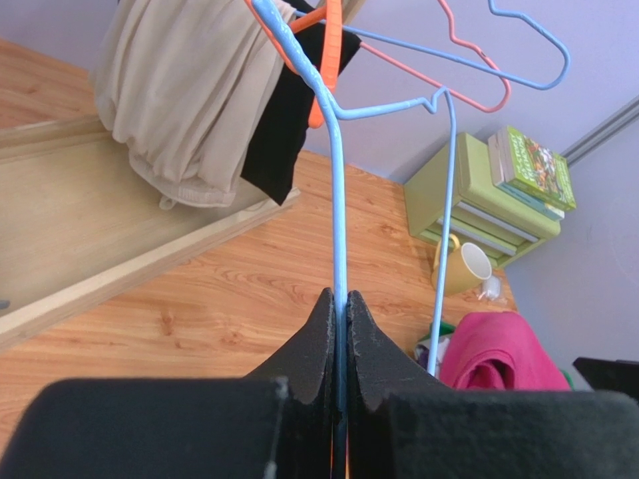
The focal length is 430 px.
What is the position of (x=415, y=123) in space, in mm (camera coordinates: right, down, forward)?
(198, -239, 883)

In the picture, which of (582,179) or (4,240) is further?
(582,179)

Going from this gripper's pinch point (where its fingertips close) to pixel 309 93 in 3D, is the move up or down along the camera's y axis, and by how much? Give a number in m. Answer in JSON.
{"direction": "up", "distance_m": 0.174}

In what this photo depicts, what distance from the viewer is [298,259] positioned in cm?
73.8

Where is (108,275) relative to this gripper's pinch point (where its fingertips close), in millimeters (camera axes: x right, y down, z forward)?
(-251, 22, 362)

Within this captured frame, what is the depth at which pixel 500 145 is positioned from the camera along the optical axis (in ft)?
2.815

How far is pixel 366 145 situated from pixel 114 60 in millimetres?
551

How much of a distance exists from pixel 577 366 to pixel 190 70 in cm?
50.8

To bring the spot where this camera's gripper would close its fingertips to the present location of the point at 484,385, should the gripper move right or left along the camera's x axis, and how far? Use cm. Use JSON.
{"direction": "right", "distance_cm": 19.8}

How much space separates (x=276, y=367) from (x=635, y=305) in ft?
3.171

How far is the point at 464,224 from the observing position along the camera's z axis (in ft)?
2.949

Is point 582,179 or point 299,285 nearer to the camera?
point 299,285

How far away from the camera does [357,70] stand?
0.773 metres

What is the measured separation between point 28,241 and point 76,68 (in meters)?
0.338

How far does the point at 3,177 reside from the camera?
1.836 feet

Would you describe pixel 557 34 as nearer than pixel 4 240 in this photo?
No

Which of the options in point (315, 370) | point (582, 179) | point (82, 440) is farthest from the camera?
point (582, 179)

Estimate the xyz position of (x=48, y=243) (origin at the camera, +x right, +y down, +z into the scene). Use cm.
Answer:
(-32.9, 0.5, 54.3)

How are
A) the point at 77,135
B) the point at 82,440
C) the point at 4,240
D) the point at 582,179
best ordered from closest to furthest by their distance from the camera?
the point at 82,440
the point at 4,240
the point at 77,135
the point at 582,179

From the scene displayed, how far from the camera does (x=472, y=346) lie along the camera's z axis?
0.538 metres

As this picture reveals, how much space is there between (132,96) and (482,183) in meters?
0.619

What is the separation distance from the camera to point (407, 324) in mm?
785

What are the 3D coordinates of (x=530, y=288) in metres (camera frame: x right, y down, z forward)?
(0.513, 0.119, 1.017)

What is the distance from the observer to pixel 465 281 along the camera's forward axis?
2.710ft

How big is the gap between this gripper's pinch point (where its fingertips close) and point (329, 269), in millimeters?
614

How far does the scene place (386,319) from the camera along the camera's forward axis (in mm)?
766

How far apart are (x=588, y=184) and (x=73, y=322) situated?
1021 mm
